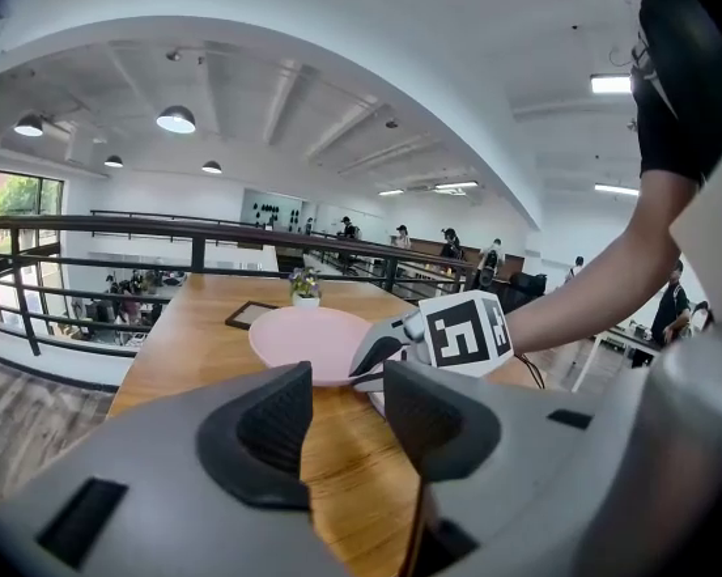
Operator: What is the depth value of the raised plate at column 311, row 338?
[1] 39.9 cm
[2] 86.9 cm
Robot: [1] 39.9 cm
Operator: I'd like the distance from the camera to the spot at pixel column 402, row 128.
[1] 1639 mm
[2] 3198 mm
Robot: [2] 3198 mm
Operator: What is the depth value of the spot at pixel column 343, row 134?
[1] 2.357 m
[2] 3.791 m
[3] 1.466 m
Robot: [2] 3.791 m
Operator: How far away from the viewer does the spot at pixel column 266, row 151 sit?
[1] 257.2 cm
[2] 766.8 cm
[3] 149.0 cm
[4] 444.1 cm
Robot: [4] 444.1 cm
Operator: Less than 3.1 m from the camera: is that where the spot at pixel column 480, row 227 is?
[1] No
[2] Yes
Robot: [1] No
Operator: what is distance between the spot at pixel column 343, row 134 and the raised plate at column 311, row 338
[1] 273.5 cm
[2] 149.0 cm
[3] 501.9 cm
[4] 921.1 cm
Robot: [3] 501.9 cm
